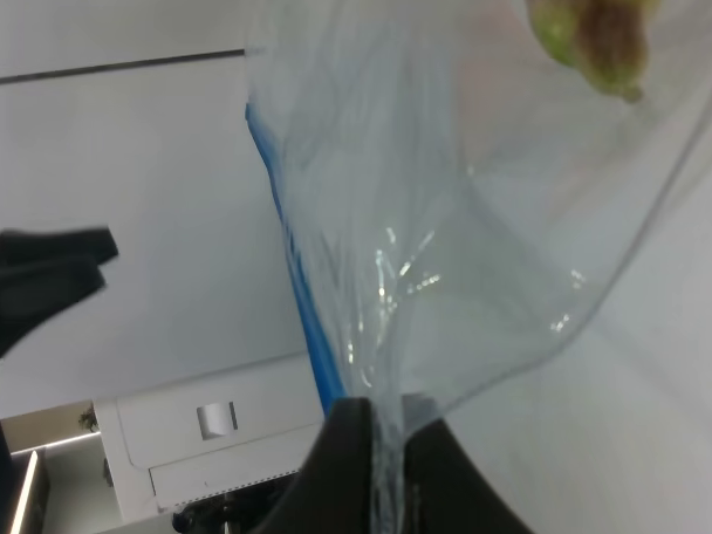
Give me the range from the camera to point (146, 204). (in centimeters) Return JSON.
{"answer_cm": 70.5}

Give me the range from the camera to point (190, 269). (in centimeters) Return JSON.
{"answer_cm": 75.9}

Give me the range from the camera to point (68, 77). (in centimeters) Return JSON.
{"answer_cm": 62.3}

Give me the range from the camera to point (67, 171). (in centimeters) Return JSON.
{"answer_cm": 66.6}

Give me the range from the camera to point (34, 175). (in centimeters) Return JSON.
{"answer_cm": 66.1}

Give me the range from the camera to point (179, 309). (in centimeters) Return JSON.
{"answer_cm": 78.3}

